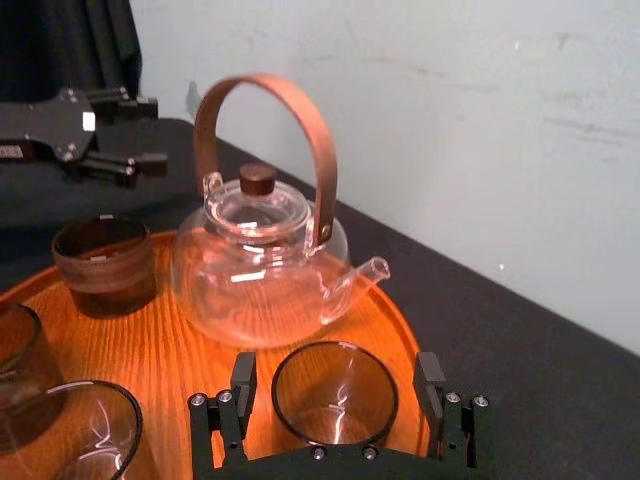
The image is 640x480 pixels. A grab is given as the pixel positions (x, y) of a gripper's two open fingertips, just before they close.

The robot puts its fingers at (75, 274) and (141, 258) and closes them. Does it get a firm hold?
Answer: No

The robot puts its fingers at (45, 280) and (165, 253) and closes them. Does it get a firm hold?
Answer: Yes

